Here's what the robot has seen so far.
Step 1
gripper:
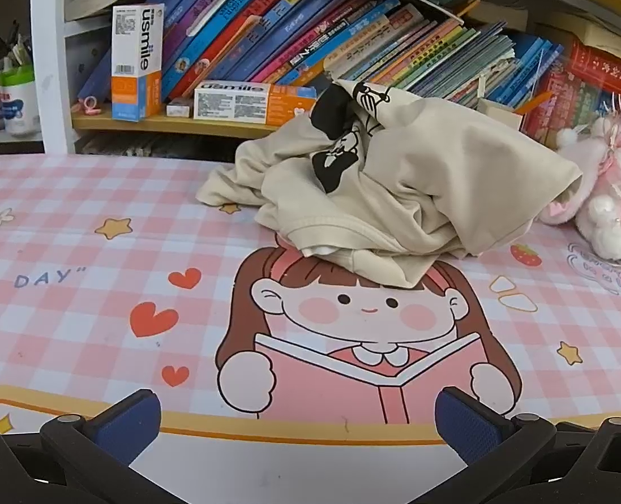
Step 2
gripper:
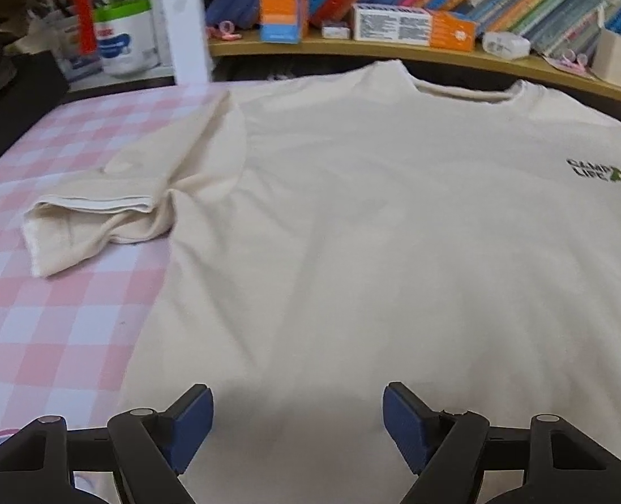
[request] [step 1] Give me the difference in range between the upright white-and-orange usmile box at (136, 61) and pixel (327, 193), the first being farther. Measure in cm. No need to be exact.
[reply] 7
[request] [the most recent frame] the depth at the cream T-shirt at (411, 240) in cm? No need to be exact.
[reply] 25
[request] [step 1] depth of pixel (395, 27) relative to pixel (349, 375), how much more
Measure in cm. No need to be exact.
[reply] 22
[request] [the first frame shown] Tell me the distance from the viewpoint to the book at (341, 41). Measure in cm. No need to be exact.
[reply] 47
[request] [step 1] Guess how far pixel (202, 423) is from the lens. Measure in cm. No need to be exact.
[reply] 20
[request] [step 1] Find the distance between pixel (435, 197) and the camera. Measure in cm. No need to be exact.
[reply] 32
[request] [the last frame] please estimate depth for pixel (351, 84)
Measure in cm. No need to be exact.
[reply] 42
